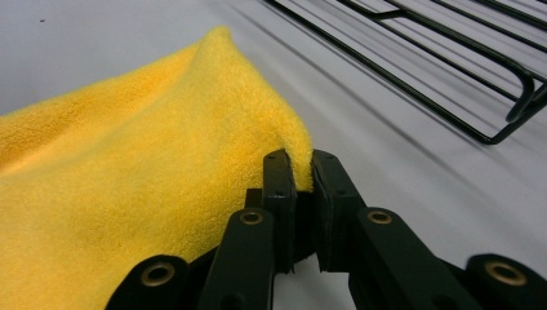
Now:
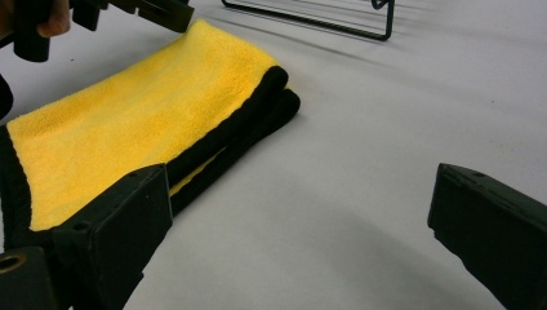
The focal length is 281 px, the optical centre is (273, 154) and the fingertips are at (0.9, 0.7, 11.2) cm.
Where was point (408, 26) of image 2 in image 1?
[529, 130]
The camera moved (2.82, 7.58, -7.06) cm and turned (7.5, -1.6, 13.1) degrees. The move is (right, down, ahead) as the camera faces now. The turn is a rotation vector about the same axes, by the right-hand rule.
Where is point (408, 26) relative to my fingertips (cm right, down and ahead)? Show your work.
In image 1: (529, 130)
Lens distortion: small
With the camera's turn undone = (529, 130) rotated by (-7.5, 1.6, -13.1) degrees = (531, 108)
Shift in x = 531 - 408 = 123 px
Pixels from centre = 531 - 273 = 258 px
Depth = (focal length * move right - pixels from centre * move ahead) / shift = (281 * 2.82 - 258 * (-7.06)) / 123 = (792.42 - (-1821.48)) / 123 = 2613.9 / 123 = 21.3 cm
Right of the camera = (x - centre x) * depth / focal length = (408 - 273) * 21.3 / 281 = 10.2 cm
Down from the camera = (y - centre y) * depth / focal length = (26 - 154) * 21.3 / 281 = -9.7 cm
Offset = (right, down, depth) - fingertips = (10.2, -9.7, 21.3) - (0.9, 0.7, 11.2) = (9.3, -10.4, 10.1) cm
If I closed now, would that point be between the fingertips? no
